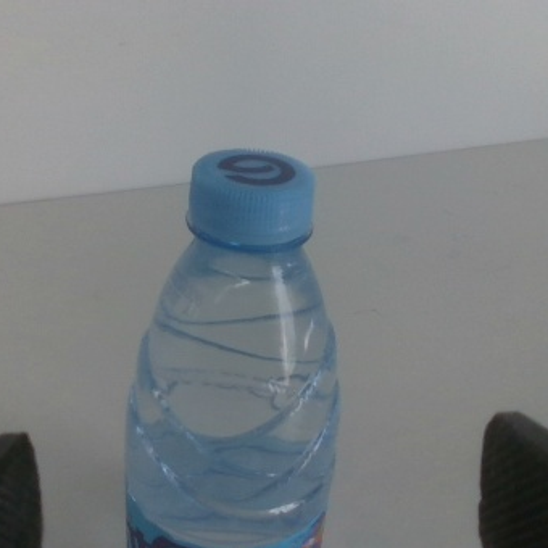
- Robot self-check: advance 40 mm in gripper direction; still short of the bottle? Write 1 for yes and 0 for no.
- 1
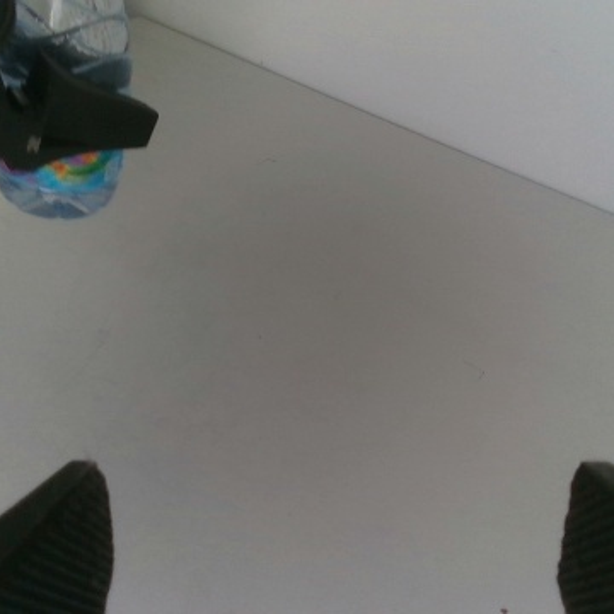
- Robot self-check: advance 100 mm in gripper direction; still short of the bottle? Write 1 for yes and 0 for no.
- 1
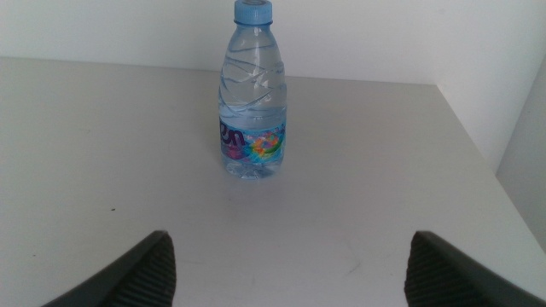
- Robot self-check: advance 200 mm in gripper direction; still short of the bottle? Write 1 for yes and 0 for no.
- 1
